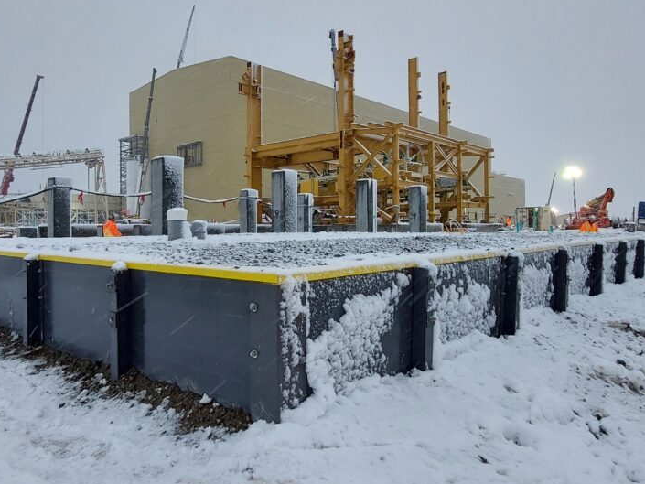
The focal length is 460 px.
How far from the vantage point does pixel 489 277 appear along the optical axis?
153 inches

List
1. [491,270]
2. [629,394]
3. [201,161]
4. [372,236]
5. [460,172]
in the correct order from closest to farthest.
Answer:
[629,394] → [491,270] → [372,236] → [460,172] → [201,161]

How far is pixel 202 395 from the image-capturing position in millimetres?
2477

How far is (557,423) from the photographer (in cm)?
263

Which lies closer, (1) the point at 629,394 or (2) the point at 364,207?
(1) the point at 629,394

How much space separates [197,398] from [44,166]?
4479cm

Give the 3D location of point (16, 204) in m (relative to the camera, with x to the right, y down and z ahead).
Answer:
(-21.95, -2.71, 32.53)

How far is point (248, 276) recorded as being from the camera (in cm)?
218

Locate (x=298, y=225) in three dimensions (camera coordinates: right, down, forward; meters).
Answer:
(-0.53, -0.37, 10.30)

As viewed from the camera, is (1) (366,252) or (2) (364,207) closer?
(1) (366,252)

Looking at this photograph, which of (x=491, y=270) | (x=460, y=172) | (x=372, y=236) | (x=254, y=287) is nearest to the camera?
(x=254, y=287)

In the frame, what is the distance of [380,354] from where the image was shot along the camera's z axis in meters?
2.71

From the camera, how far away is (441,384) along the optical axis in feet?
9.09

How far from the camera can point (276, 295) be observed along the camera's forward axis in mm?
2069

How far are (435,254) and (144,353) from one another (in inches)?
80.2

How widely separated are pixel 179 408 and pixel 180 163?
6230 mm

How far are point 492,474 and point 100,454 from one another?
1.80m

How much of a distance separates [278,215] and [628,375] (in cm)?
721

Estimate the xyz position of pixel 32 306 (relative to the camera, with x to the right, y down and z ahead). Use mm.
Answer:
(-2350, 525, 3694)

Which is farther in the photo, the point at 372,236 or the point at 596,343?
the point at 372,236

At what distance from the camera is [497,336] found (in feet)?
12.9

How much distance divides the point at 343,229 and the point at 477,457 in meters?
11.5

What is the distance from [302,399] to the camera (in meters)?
2.24
